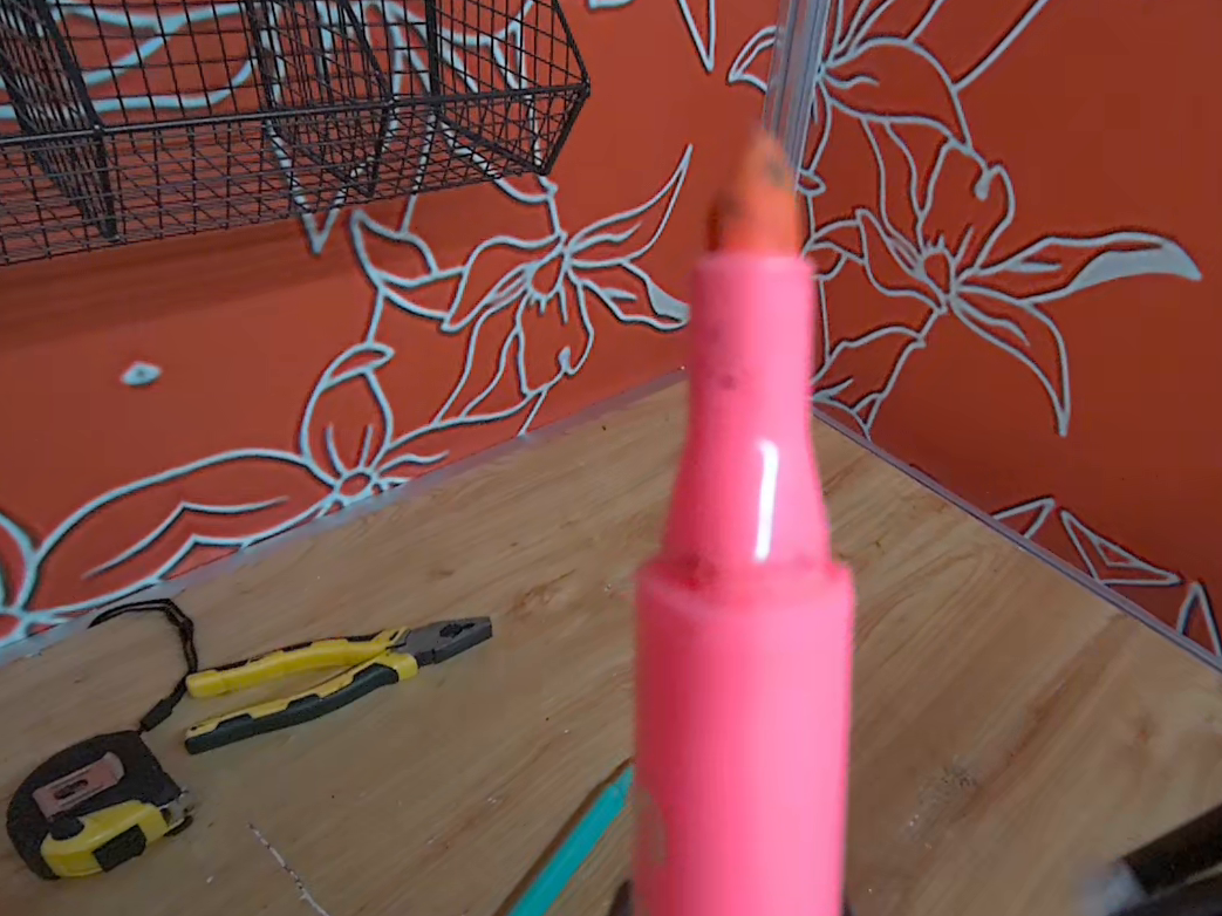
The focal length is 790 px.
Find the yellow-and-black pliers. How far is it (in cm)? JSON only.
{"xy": [375, 658], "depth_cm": 49.2}
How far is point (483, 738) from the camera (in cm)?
47.9
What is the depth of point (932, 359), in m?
0.78
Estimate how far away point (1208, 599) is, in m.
0.67
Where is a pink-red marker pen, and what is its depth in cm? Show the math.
Pixel: (742, 590)
Edges: (636, 665), (851, 669)
Size in the image = √((851 − 636)² + (669 − 665)²) = 215 px
Real size ≈ 1.5 cm
Depth = focal length × real size / size in the image = 790 × 1.5 / 215 = 5.5 cm
